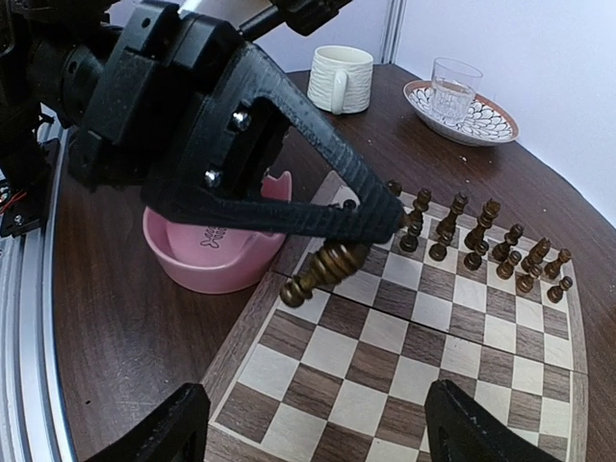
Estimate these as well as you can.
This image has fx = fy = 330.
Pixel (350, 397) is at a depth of 0.185 m.
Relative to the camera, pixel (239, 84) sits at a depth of 0.095 m.
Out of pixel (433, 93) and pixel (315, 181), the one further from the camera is pixel (433, 93).
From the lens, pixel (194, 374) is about 0.208 m away.
